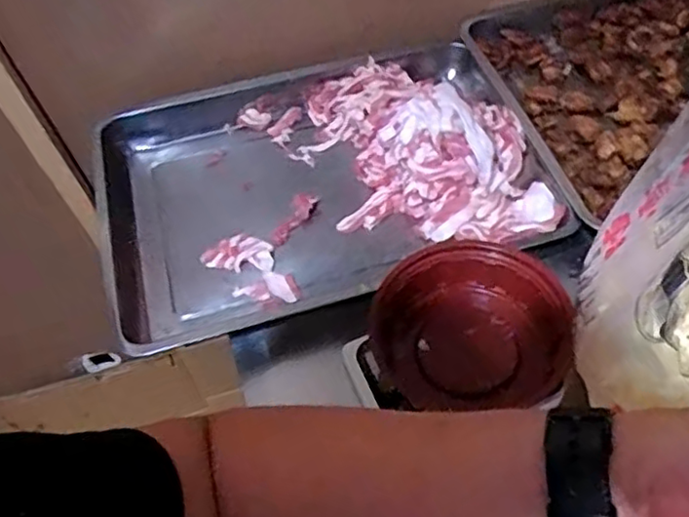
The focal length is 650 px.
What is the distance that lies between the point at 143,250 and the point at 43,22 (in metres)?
0.253

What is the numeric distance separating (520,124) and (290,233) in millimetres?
290

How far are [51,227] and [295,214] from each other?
0.416m

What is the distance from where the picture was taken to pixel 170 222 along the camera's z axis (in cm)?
77.5

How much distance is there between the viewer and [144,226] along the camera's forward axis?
2.511ft

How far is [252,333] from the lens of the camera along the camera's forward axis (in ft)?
2.103

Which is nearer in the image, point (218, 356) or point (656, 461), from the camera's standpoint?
point (656, 461)

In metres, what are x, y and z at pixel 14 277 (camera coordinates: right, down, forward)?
(-0.495, 0.029, 0.988)

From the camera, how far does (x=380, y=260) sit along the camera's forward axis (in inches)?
28.21

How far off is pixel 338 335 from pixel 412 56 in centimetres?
43.4

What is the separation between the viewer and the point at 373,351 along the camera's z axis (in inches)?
25.41

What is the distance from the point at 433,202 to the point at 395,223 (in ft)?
0.168

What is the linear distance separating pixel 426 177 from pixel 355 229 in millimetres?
101

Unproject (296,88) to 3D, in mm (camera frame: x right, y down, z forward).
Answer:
(-62, -220, 844)

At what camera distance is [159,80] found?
0.907 metres

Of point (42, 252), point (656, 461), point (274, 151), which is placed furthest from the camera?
point (42, 252)

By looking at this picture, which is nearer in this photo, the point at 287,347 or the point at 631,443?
the point at 631,443

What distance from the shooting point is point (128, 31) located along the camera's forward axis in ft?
2.391

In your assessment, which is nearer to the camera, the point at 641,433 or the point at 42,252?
the point at 641,433

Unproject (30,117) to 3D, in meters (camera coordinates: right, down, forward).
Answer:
(-0.396, -0.178, 0.830)

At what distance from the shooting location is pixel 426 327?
0.638m

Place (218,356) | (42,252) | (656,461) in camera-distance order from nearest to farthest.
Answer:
(656,461) < (218,356) < (42,252)

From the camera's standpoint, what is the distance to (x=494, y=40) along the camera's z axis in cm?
88.0
